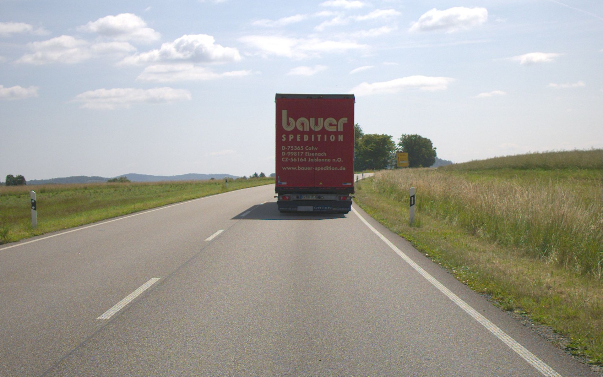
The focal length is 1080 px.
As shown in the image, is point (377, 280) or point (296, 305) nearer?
point (296, 305)

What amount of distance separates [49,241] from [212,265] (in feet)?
25.6

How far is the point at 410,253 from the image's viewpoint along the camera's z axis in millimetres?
19640

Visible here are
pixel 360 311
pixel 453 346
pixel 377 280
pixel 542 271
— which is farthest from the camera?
pixel 542 271

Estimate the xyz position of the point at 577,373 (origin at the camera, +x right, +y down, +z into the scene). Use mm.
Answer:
(2128, 1437, 8233)

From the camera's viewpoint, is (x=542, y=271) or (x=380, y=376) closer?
(x=380, y=376)

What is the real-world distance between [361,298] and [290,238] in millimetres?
10669

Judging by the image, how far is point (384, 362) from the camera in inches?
338

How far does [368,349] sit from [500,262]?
28.6ft

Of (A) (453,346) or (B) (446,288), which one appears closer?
(A) (453,346)

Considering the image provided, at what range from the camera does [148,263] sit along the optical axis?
17.4m

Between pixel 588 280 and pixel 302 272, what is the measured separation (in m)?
4.09

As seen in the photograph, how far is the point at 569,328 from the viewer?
1021cm

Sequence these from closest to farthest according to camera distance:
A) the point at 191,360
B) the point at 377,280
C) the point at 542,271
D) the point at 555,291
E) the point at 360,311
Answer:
the point at 191,360 < the point at 360,311 < the point at 555,291 < the point at 377,280 < the point at 542,271

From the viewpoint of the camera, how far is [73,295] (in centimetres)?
1296

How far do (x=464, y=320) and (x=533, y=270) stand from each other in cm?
547

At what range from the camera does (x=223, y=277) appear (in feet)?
49.1

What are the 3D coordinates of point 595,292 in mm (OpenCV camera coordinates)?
(3714, 1340, 13495)

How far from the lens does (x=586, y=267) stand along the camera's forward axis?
16140 millimetres

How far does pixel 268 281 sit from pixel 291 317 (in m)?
3.66

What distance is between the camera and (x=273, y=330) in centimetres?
1027

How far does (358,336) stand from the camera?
32.4 feet

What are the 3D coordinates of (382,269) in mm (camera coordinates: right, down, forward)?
(1288, 1297, 16625)
